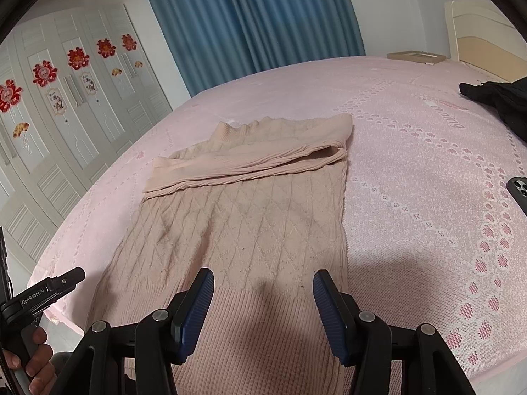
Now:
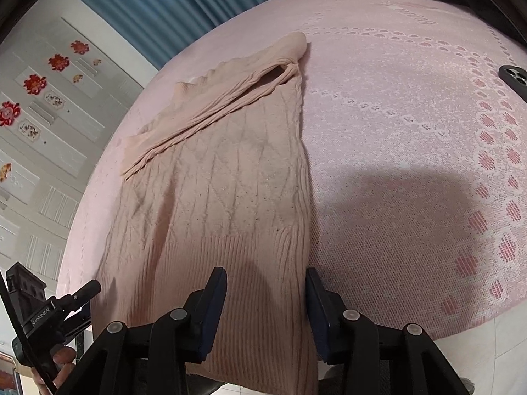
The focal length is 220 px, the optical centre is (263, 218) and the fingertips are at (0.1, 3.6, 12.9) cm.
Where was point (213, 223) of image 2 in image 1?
[256, 279]
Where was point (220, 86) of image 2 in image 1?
[270, 145]
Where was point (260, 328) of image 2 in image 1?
[290, 378]
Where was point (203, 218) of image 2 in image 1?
[246, 272]
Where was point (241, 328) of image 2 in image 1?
[271, 376]
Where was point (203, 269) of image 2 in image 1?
[239, 319]
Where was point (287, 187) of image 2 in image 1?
[334, 267]
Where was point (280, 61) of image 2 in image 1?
[333, 143]
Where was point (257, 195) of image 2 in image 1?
[303, 266]
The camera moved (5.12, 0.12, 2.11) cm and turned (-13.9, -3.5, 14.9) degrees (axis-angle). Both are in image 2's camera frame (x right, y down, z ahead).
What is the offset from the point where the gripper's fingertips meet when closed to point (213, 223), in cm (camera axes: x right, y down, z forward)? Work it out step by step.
In image 1: (256, 279)
Lens distortion: small
Corrected for the turn = (256, 279) rotated by (13.9, 3.5, -14.9) degrees = (278, 223)
Parallax in x = 278 - 213 = 65 px
Pixels from centre = 278 - 263 = 15 px
Depth = (focal length × move right - pixels from centre × move ahead) / parallax = (220 × 5.12 - 15 × 2.11) / 65 = (1126.4 - 31.65) / 65 = 1094.75 / 65 = 16.8 cm
Right of the camera = (x - centre x) × depth / focal length = (213 - 263) × 16.8 / 220 = -3.8 cm
Down from the camera = (y - centre y) × depth / focal length = (223 - 218) × 16.8 / 220 = 0.4 cm
From the fingertips = (right, down, depth) - fingertips = (-3.8, 0.4, 16.8) - (0.1, 3.6, 12.9) = (-3.9, -3.2, 3.9) cm
If I closed now, would that point be between the fingertips? no
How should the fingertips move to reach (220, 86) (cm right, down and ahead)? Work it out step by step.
In image 1: (270, 145)
Lens distortion: too large to triangulate
Depth ≈ 26.7 cm
Right of the camera ≈ -6.0 cm
Down from the camera ≈ -18.7 cm
From the fingertips = (right, down, depth) - fingertips = (-6.0, -18.7, 26.7) - (0.1, 3.6, 12.9) = (-6.1, -22.3, 13.8) cm
If I closed now, would that point be between the fingertips? no
